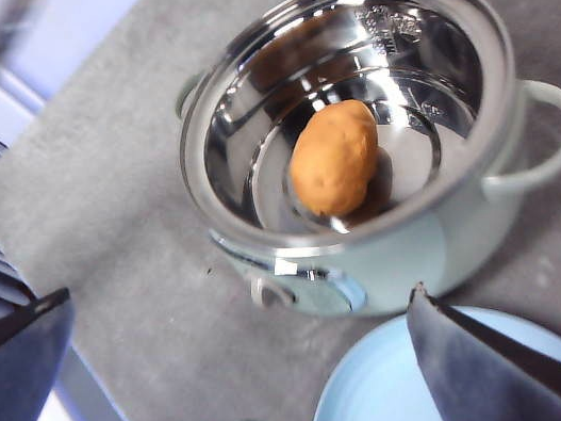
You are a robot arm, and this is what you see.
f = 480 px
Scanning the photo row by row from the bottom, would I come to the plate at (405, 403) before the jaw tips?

Yes.

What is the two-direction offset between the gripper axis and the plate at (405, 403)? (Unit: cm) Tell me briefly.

Shift 11.5 cm to the right and 17.9 cm down.

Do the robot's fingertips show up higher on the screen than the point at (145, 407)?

Yes.

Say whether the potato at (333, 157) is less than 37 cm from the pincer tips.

Yes

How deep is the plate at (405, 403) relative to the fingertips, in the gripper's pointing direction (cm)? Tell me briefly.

Estimated 15.2 cm.

